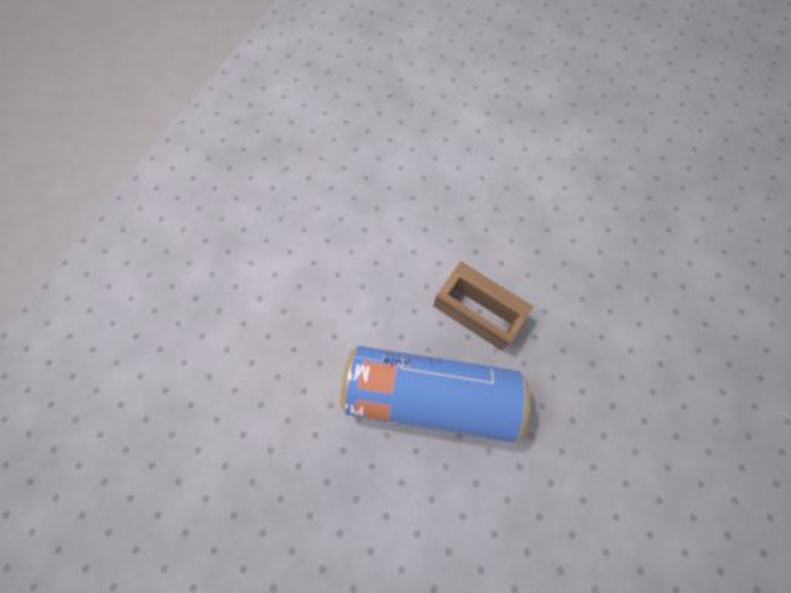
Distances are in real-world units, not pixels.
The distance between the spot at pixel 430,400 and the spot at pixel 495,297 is 10.4 centimetres.
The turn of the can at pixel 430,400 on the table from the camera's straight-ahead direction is 80 degrees.
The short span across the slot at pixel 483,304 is 1.9 centimetres.
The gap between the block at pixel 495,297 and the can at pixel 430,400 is 2.0 centimetres.
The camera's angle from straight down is 19 degrees.
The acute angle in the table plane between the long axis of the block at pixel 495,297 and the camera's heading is 54 degrees.
